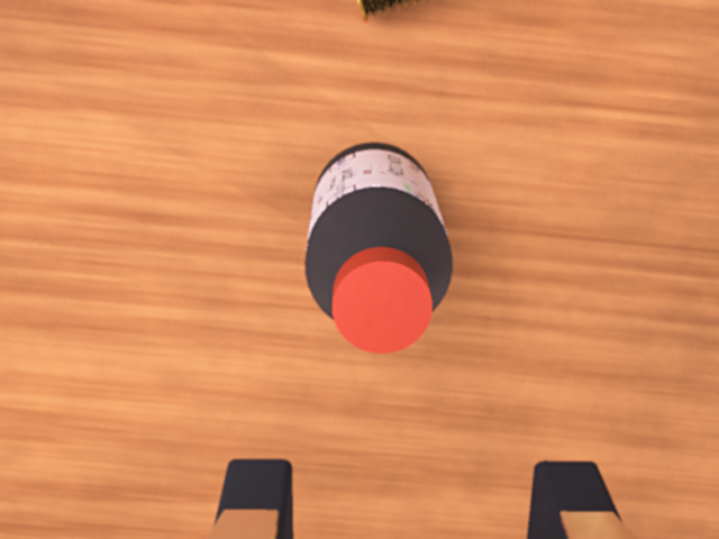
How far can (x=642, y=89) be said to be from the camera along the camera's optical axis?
14.32 inches

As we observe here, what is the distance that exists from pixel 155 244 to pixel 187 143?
0.047 m

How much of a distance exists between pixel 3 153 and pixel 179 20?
0.304 ft

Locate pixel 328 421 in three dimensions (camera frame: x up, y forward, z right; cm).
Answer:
(-7.1, 41.6, -1.4)

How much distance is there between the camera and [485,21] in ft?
1.162

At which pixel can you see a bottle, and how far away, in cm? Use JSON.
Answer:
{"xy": [376, 247], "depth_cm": 27.5}

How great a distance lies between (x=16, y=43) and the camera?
1.167 ft

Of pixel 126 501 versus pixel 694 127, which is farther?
pixel 126 501

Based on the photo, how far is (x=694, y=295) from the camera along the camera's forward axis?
15.57 inches

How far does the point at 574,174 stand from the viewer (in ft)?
1.233

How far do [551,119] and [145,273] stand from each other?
0.605 feet

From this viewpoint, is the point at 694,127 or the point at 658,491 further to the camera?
the point at 658,491

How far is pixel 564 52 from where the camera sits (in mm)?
358

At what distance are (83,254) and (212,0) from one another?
0.399ft

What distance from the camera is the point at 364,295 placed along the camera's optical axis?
0.267 m

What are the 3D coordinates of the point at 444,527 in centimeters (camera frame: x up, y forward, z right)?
(-12.6, 43.7, 4.1)

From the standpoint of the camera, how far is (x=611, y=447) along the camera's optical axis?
1.385 ft
